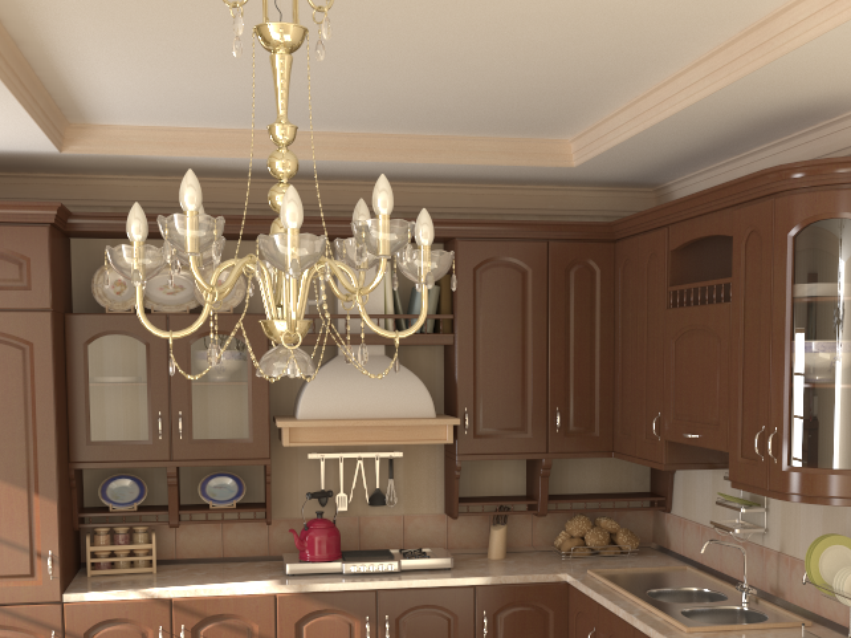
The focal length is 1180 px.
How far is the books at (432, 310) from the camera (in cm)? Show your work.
Edge pixels: (437, 283), (432, 332)
True span ≈ 21.7 cm
Apparent span = √((437 - 432)² + (332 - 283)²) = 49 px
Distance from the camera = focal length · true span / apparent span = 1180 · 21.7 / 49 = 522.6 cm
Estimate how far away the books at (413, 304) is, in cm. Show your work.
Edge pixels: (416, 286), (410, 314)
True span ≈ 12.6 cm
Apparent span = √((416 - 410)² + (314 - 286)²) = 29 px
Distance from the camera = focal length · true span / apparent span = 1180 · 12.6 / 29 = 512.7 cm
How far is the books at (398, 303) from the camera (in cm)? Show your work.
Edge pixels: (395, 268), (399, 330)
True span ≈ 27.4 cm
Apparent span = √((399 - 395)² + (330 - 268)²) = 62 px
Distance from the camera = focal length · true span / apparent span = 1180 · 27.4 / 62 = 521.5 cm
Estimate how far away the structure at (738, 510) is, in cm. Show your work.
Edge pixels: (712, 513), (767, 513)
True span ≈ 21.0 cm
Apparent span = 767 - 712 = 55 px
Distance from the camera = focal length · true span / apparent span = 1180 · 21.0 / 55 = 450.5 cm
